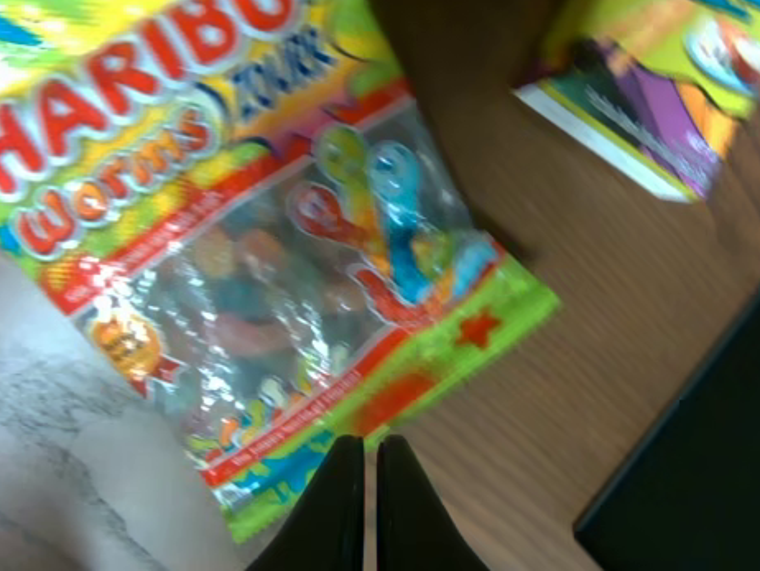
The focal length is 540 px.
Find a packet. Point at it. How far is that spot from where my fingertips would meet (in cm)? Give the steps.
Where the fingertips would meet: pixel (363, 465), depth ≈ 9.5 cm
Packet: pixel (163, 127), depth ≈ 15.6 cm
Ahead = object depth - fingertip depth = 15.6 - 9.5 = 6.1 cm
Right of the fingertips ≈ -5.9 cm
Down from the fingertips ≈ -7.7 cm
Total distance = √(ahead² + right² + down²) = √(6.1² + (-5.9)² + (-7.7)²) = 11.5 cm
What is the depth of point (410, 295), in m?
0.182
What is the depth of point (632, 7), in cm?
17.1
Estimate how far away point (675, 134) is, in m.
0.185
